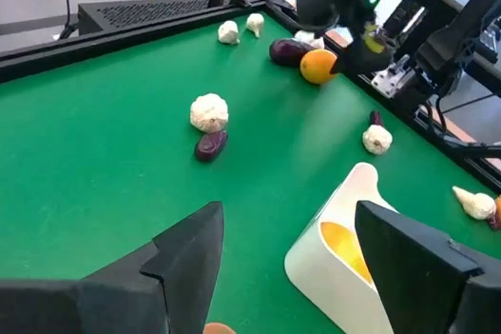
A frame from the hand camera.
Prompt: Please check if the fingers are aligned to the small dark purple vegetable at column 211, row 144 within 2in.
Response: no

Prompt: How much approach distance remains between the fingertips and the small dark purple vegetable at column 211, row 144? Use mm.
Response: ~235mm

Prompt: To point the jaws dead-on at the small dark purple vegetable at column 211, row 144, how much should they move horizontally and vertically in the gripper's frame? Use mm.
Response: left: 66mm, then down: 40mm

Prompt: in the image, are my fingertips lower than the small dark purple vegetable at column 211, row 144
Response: yes

